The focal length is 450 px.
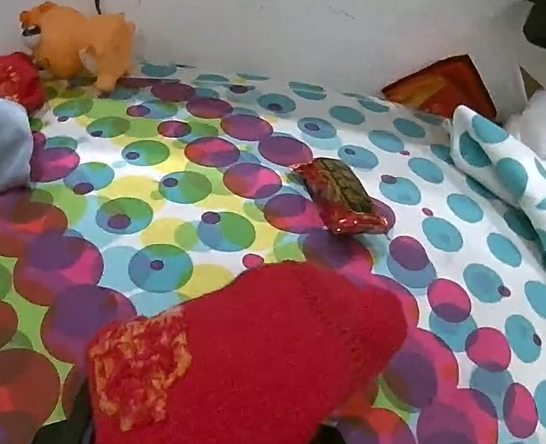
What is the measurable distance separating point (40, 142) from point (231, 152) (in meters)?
0.102

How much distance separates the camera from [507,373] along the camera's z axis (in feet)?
0.511

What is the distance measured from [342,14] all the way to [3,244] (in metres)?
0.252

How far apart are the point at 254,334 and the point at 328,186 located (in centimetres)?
11.6

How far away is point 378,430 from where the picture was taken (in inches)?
5.11

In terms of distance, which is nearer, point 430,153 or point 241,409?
point 241,409

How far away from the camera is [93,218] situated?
17.7cm

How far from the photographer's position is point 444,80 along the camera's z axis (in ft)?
0.966

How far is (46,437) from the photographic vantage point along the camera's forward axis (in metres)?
0.075

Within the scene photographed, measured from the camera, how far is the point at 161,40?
292 mm

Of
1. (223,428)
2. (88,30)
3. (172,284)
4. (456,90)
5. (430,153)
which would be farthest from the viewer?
(456,90)

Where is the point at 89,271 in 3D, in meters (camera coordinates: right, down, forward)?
(-0.068, 0.018, 0.155)

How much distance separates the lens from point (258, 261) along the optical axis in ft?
0.575

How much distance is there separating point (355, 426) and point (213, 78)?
0.239m

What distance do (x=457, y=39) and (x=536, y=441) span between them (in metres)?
0.262

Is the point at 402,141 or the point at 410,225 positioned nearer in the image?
the point at 410,225

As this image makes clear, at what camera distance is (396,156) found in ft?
0.843

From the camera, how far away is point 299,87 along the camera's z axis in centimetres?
30.3

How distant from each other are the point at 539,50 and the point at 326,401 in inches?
13.01

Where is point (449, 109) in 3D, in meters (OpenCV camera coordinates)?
(0.134, -0.085, 0.309)

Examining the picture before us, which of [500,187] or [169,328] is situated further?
[500,187]

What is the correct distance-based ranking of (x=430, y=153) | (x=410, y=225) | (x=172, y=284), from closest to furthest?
(x=172, y=284) → (x=410, y=225) → (x=430, y=153)

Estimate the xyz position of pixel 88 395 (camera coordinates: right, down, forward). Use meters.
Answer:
(-0.040, 0.038, 0.087)
